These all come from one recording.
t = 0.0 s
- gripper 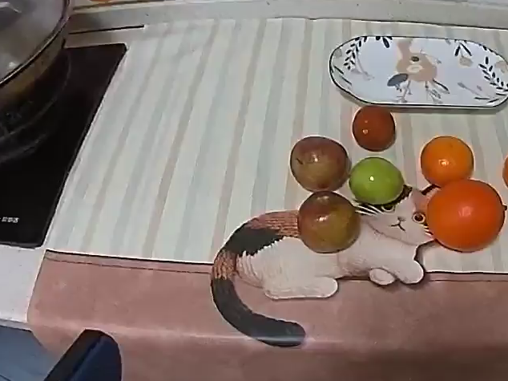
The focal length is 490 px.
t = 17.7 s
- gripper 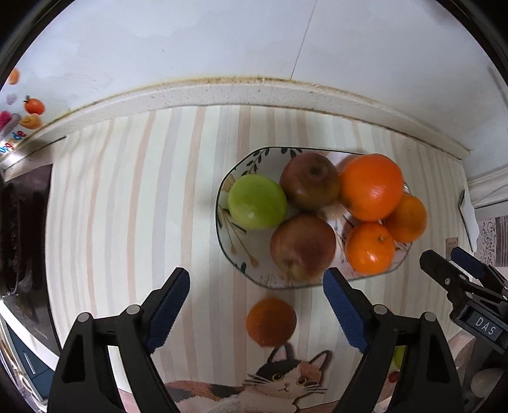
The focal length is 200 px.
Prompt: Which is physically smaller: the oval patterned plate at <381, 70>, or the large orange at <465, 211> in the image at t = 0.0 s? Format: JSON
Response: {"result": "large orange"}

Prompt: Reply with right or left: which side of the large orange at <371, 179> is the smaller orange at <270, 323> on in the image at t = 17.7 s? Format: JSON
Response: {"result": "left"}

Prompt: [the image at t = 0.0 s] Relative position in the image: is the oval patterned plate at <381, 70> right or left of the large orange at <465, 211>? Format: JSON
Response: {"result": "left"}

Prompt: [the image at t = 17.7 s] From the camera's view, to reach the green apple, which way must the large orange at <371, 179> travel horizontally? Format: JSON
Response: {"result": "left"}

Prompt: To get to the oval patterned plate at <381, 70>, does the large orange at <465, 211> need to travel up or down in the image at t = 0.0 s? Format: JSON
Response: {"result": "up"}

